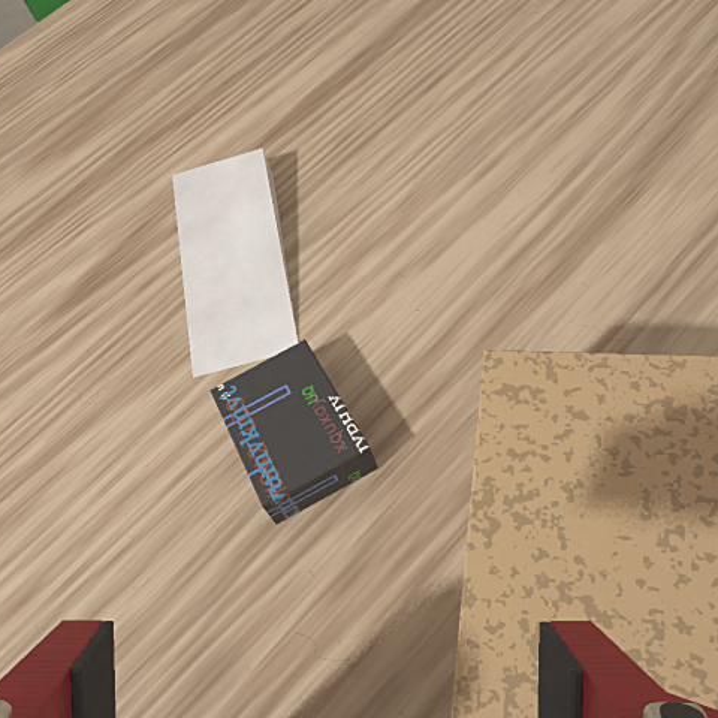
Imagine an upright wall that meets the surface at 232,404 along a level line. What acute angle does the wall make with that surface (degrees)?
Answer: ~90°
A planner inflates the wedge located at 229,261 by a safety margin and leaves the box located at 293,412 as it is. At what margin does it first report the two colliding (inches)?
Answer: ~0.5 inches
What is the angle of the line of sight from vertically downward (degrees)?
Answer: ~36°
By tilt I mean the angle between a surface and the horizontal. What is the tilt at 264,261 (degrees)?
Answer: ~9°
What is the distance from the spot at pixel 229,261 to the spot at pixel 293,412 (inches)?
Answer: ~4.7 inches
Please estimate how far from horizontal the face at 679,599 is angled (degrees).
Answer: ~0°
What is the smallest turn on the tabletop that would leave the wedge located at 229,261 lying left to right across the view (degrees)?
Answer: ~80°
